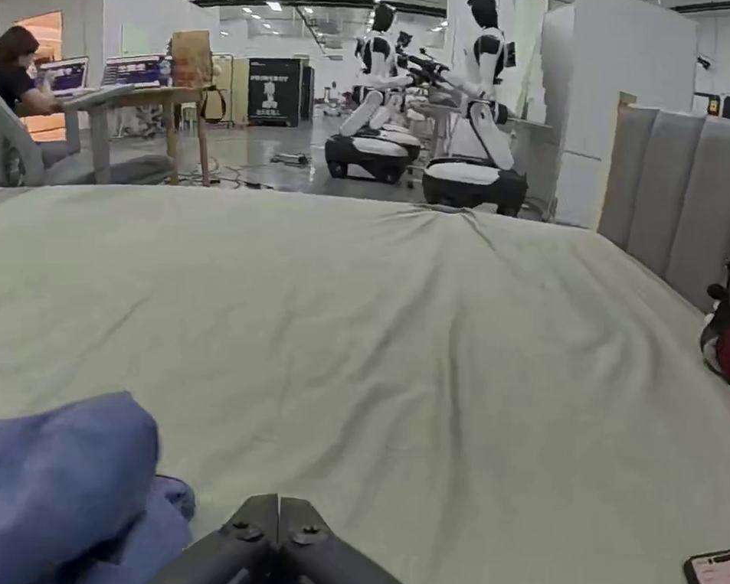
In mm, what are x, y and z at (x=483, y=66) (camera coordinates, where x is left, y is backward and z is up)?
(-798, -2512, 1416)

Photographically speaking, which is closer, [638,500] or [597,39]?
[638,500]

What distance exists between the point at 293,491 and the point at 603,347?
1.432 ft

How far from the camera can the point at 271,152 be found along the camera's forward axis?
4.670 meters

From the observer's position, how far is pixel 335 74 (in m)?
6.812

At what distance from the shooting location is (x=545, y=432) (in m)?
0.364

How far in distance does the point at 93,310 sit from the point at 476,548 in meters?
0.464

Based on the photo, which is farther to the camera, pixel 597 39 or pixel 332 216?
pixel 597 39

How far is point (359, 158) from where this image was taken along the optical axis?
355.3cm

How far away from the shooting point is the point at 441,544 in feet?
0.827

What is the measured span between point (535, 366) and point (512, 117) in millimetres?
2903

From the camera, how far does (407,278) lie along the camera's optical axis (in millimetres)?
634

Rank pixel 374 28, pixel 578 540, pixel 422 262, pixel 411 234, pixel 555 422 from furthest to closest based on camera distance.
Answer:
pixel 374 28
pixel 411 234
pixel 422 262
pixel 555 422
pixel 578 540

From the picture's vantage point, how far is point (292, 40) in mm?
6793

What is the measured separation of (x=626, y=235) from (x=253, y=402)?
95.2cm

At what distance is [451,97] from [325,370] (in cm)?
326.8

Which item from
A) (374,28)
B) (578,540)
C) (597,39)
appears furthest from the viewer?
(374,28)

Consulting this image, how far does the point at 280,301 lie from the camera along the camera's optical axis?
52.3 centimetres

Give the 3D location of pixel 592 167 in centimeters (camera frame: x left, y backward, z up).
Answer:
(-161.2, -275.6, 86.3)

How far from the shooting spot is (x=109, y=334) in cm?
40.5

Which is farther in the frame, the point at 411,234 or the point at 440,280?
the point at 411,234

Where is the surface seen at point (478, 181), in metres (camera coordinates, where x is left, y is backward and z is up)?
(-0.752, -2.762, 0.713)

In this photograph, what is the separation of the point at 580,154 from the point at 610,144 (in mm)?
2017
